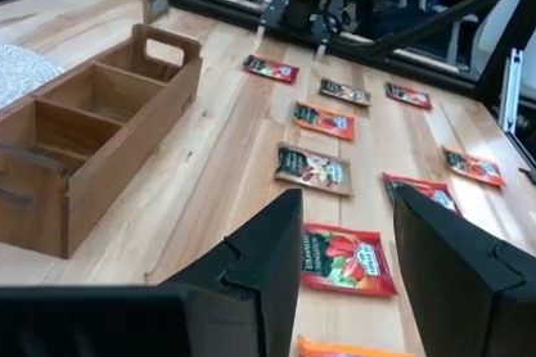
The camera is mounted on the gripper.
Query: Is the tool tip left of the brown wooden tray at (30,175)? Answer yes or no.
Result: no
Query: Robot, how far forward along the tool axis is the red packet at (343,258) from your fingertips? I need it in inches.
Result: Approx. 6in.
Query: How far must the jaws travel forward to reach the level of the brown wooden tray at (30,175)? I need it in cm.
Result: It's 10cm.
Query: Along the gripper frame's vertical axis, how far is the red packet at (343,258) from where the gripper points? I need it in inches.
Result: Shift 5in down.
